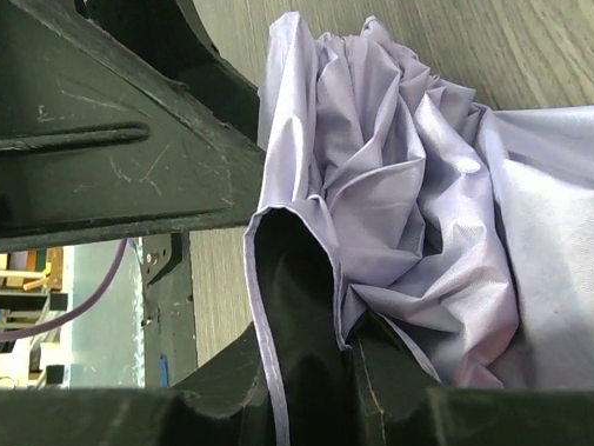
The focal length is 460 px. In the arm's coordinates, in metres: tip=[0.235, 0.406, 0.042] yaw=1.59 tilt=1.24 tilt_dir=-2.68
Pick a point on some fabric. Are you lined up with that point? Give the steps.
Fabric: pixel (440, 202)
Where the gripper would land if lowered straight down: (390, 313)
Offset right in the image ≈ 0.040 m
Offset up in the image ≈ 0.030 m
Image right, in the arm's axes = (cos(yaw), sin(yaw)) = (cos(1.59), sin(1.59)) = (-0.019, 1.000)
Image up, in the arm's axes = (-sin(yaw), cos(yaw)) = (-1.000, -0.019)
Move = offset right * image right + offset up * image up = 0.040 * (-0.019, 1.000) + 0.030 * (-1.000, -0.019) = (-0.031, 0.039) m
Goal = tip + move = (0.235, 0.406) + (-0.031, 0.039) = (0.204, 0.445) m
Distance to move = sqrt((-0.031)^2 + 0.039^2) = 0.050 m
Lined up (within 0.02 m)? 0.050 >= 0.02, so no
